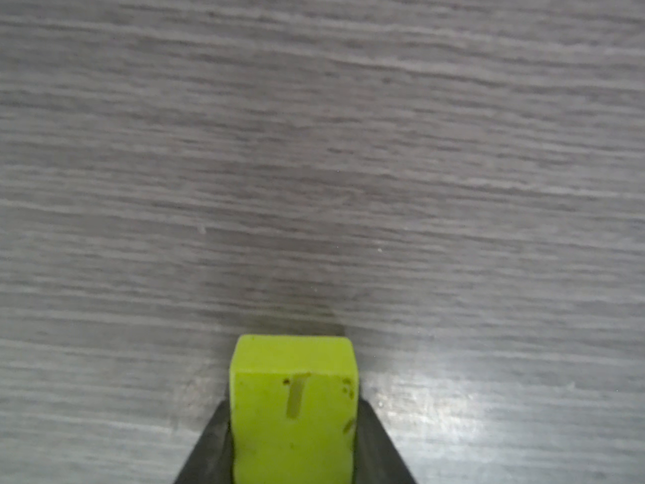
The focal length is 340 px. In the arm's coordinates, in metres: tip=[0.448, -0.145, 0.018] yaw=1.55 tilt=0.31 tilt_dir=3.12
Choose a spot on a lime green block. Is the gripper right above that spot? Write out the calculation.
Lime green block: at (293, 374)
Spot straight below the gripper: (286, 423)
Error right in the picture: about 0.001 m
Error up in the picture: about 0.025 m
Picture right, in the arm's axes = (cos(yaw), sin(yaw)) = (cos(1.55), sin(1.55)) = (0.021, 1.000)
Picture up, in the arm's axes = (-sin(yaw), cos(yaw)) = (-1.000, 0.021)
Move = error right * picture right + error up * picture up = 0.001 * (0.021, 1.000) + 0.025 * (-1.000, 0.021) = (-0.025, 0.002) m
New position = tip + move = (0.448, -0.145) + (-0.025, 0.002) = (0.423, -0.143) m
Length of the move = sqrt((-0.025)^2 + 0.002^2) = 0.025 m
Lined up (within 0.02 m)? 0.025 >= 0.02, so no
